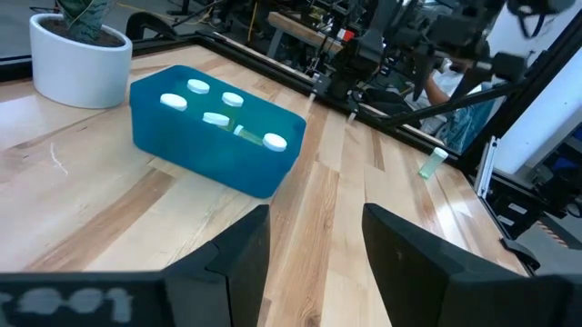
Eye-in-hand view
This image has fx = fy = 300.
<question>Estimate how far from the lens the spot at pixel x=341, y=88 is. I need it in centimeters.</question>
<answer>Close to 71.1 centimeters.</answer>
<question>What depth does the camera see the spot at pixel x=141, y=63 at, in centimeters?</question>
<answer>Close to 51.1 centimeters.</answer>
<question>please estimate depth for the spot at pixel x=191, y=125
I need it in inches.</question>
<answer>Roughly 11.7 inches.</answer>
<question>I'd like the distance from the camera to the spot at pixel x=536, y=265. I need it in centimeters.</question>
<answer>Estimated at 47.7 centimeters.</answer>
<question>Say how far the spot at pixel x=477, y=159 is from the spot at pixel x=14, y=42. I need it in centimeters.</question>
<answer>Straight line: 306.0 centimeters.</answer>
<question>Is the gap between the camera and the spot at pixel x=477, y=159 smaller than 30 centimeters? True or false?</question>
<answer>false</answer>
